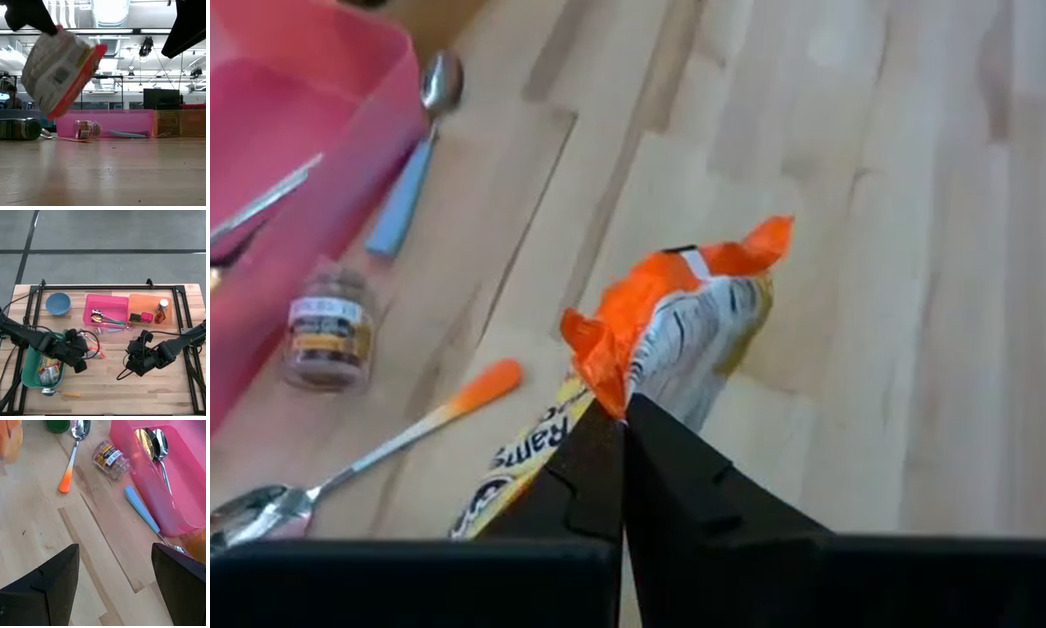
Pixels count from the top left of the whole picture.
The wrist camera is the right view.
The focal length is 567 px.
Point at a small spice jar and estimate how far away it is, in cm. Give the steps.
Position in the image: (326, 327)
Edges: (287, 323), (374, 336)
Span in pixels = √((374 - 287)² + (336 - 323)²) = 88 px
Real span ≈ 4.0 cm
Depth = focal length · real span / span in pixels = 567 · 4.0 / 88 = 25.8 cm
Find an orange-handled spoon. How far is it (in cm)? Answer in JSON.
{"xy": [483, 388], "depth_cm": 29.0}
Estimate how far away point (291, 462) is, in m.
0.279
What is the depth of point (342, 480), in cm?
27.4
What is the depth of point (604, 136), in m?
0.359
